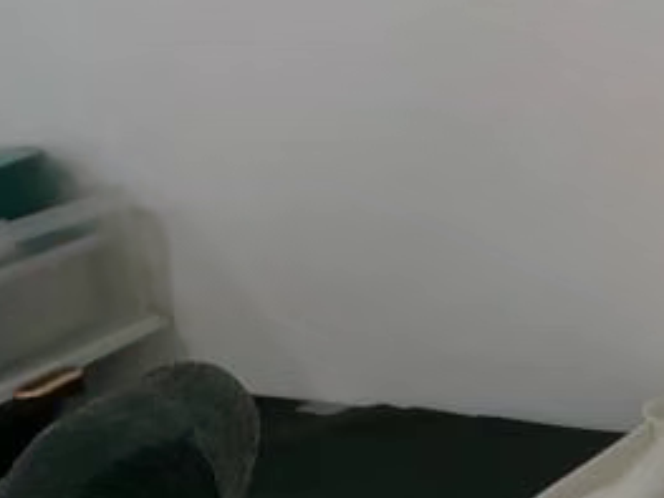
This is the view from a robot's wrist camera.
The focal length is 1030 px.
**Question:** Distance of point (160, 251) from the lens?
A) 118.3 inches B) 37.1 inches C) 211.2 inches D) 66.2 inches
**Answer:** B

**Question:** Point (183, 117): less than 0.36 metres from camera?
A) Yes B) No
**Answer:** B

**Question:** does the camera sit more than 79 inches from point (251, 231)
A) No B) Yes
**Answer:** A

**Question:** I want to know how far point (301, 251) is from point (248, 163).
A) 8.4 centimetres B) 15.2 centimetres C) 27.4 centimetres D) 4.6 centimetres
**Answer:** A

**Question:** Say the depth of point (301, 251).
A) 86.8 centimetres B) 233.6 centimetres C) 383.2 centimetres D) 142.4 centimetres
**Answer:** A

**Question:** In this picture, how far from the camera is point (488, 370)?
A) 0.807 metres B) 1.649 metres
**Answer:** A

